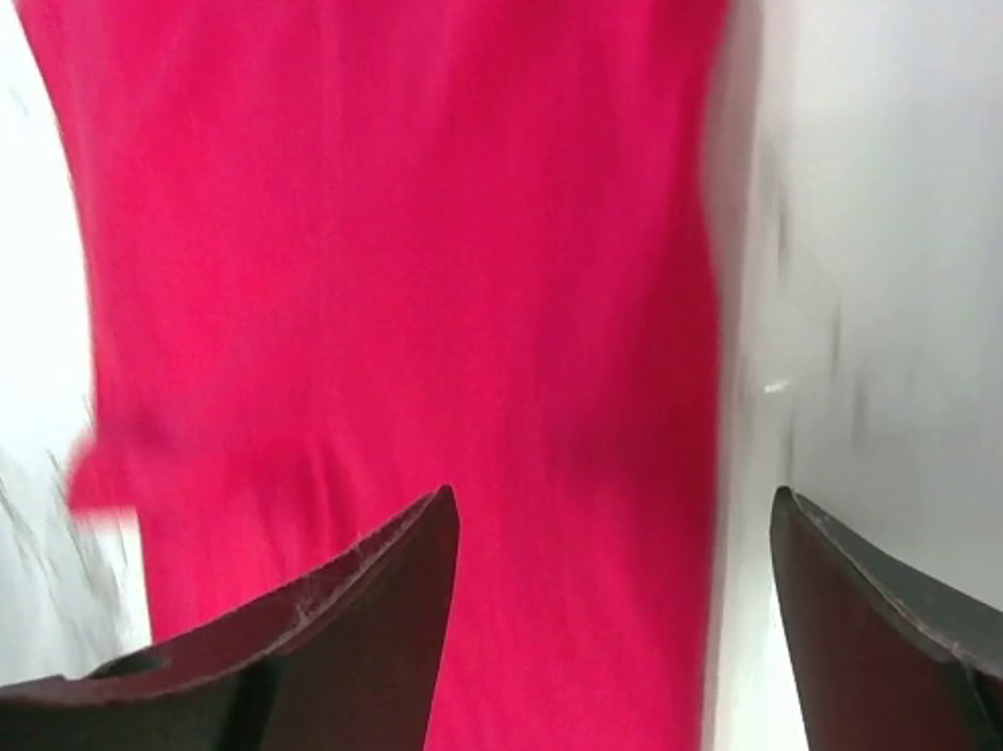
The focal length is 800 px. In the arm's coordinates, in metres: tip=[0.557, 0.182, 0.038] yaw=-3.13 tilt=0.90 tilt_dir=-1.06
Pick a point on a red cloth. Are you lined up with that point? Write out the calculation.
Red cloth: at (386, 152)
Spot straight below the gripper: (653, 496)
Error right in the image ≈ -0.071 m
Error up in the image ≈ 0.076 m
Image right, in the arm's axes = (cos(yaw), sin(yaw)) = (cos(-3.13), sin(-3.13)) = (-1.000, -0.012)
Image up, in the arm's axes = (-sin(yaw), cos(yaw)) = (0.012, -1.000)
Move = error right · image right + error up · image up = -0.071 · (-1.000, -0.012) + 0.076 · (0.012, -1.000) = (0.072, -0.075) m
New position = tip + move = (0.557, 0.182) + (0.072, -0.075) = (0.629, 0.107) m
Distance to move = √(0.072² + (-0.075)²) = 0.104 m
Lined up (within 0.02 m)? 0.104 ≥ 0.02, so no
